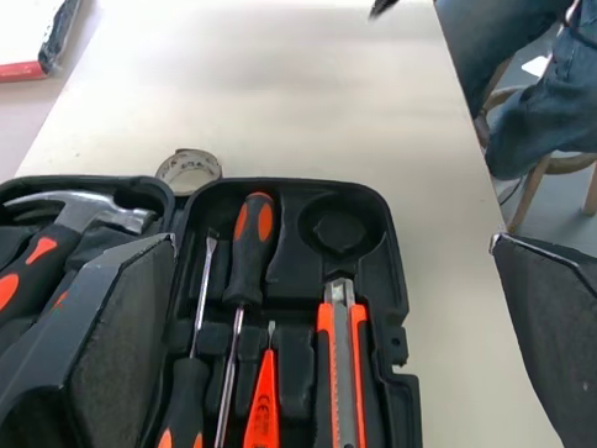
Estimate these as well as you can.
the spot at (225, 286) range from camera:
0.291 m
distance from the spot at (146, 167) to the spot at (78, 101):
0.108 m
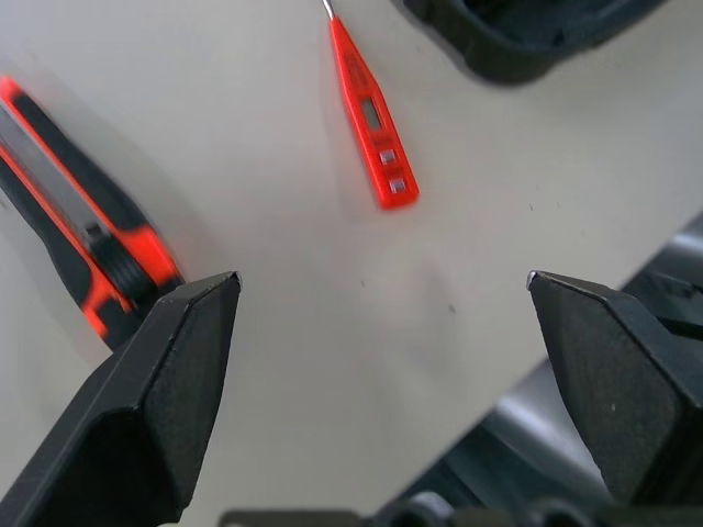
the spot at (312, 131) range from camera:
0.182 m
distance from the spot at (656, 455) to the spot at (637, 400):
0.008 m
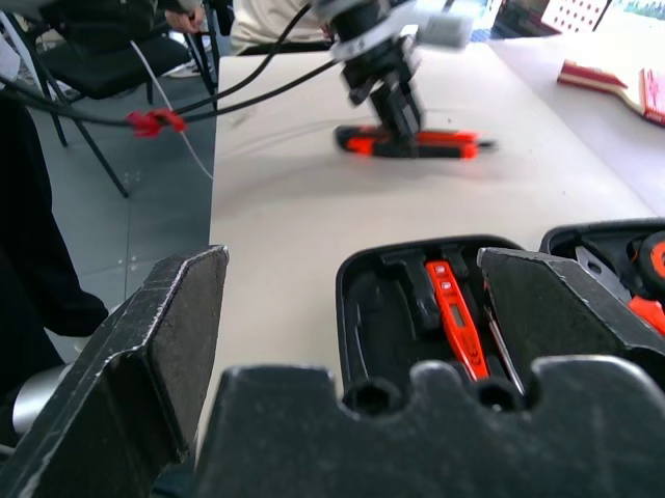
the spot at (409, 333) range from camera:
0.262 m
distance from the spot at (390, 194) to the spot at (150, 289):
0.308 m
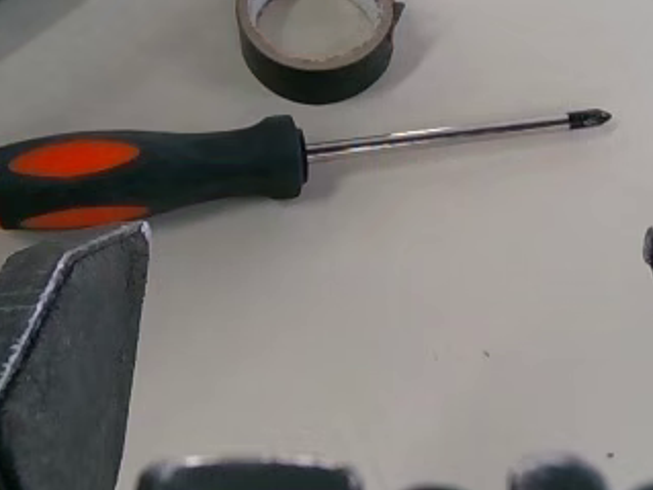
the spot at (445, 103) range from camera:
0.245 m
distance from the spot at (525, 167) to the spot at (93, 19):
0.147 m
